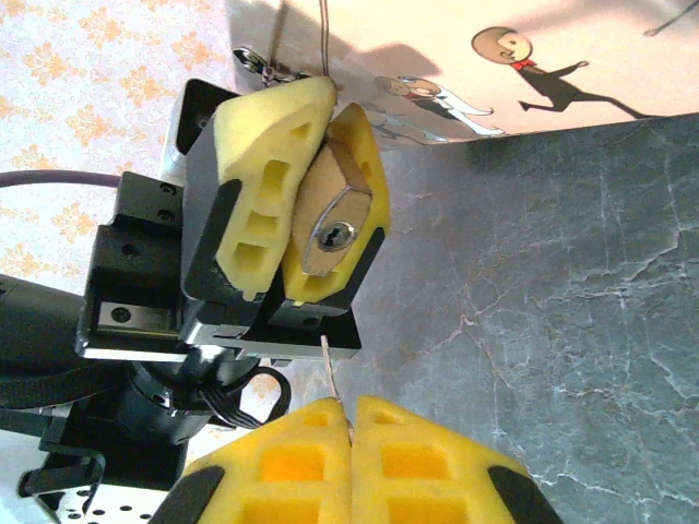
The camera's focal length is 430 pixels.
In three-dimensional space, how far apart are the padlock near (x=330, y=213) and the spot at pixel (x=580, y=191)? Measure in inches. about 3.6 inches
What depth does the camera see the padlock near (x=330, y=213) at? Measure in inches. about 4.2 inches
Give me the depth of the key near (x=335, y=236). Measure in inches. about 4.5 inches
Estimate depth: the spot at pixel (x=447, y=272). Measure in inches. about 8.9 inches
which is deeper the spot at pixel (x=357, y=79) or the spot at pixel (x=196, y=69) the spot at pixel (x=196, y=69)
